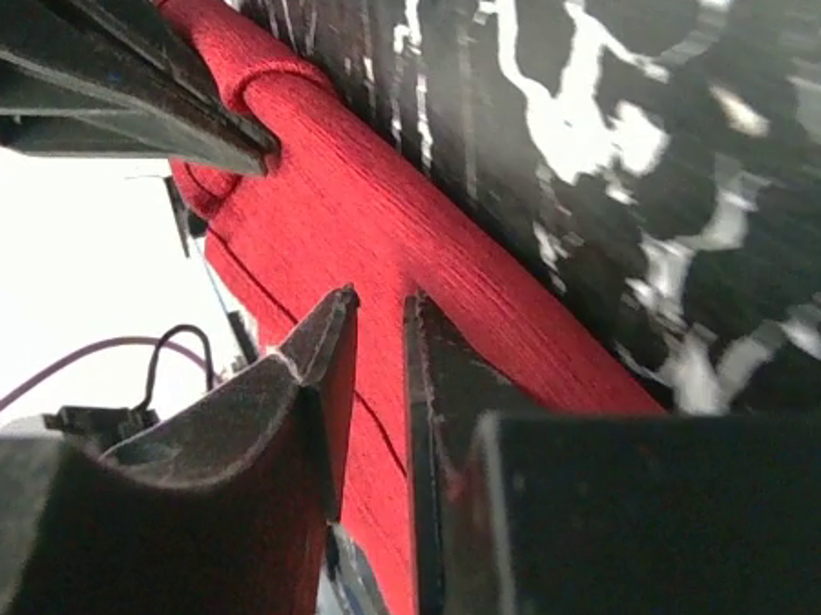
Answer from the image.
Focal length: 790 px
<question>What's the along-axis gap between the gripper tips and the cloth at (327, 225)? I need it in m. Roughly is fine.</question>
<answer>Approximately 0.03 m.</answer>
